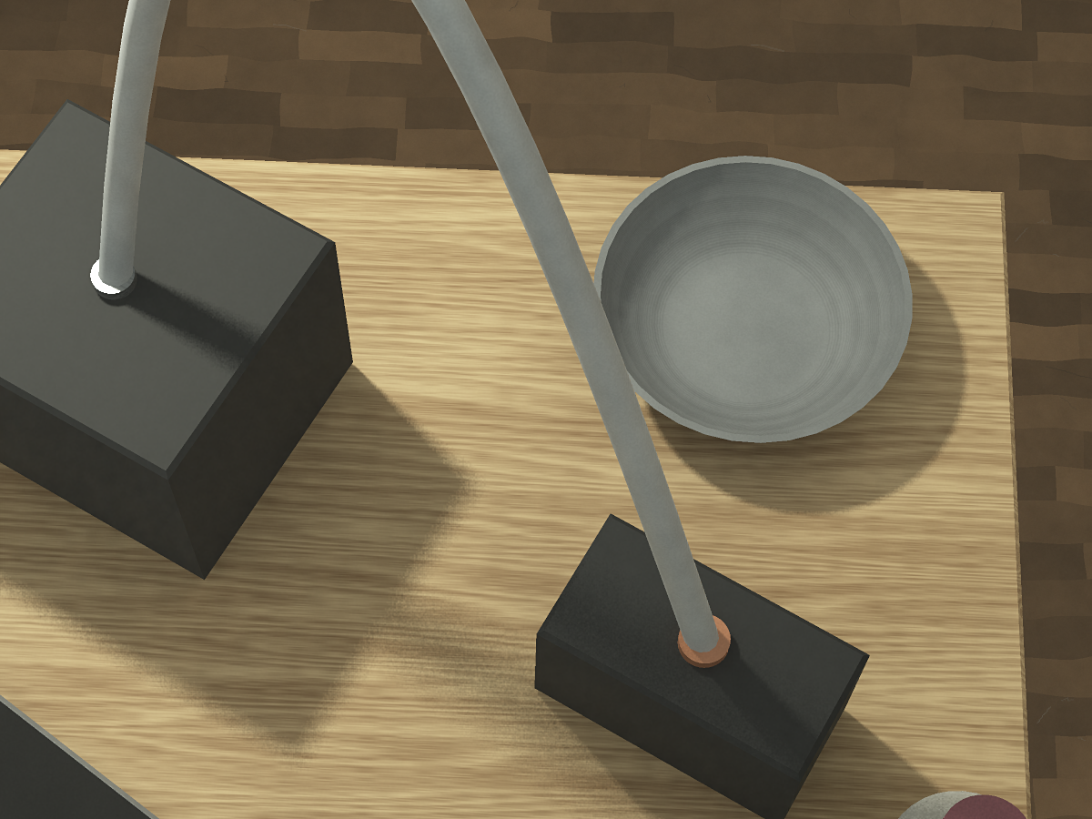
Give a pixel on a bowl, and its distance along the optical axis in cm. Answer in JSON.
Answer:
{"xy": [754, 298], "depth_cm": 94.5}

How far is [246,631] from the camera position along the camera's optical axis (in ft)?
2.92

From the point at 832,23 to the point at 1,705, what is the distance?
3.797 ft

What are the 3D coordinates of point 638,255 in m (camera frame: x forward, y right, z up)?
(0.937, 0.037, 0.062)

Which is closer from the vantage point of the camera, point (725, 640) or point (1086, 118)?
point (725, 640)

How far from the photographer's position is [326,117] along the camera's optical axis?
5.950 feet

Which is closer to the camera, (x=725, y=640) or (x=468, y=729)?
(x=725, y=640)

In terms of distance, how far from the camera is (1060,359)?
5.704 ft

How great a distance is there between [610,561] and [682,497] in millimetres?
93

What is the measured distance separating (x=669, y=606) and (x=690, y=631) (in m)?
0.03

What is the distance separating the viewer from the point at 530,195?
0.65 m

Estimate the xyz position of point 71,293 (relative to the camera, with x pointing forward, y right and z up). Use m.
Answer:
(0.826, -0.169, 0.041)

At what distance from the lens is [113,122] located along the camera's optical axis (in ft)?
2.49

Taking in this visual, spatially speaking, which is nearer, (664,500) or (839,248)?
(664,500)

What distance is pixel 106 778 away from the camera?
0.86 meters

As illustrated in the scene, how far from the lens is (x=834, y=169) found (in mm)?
1801

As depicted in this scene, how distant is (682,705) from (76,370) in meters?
0.24

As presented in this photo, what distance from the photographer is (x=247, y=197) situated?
84.3cm
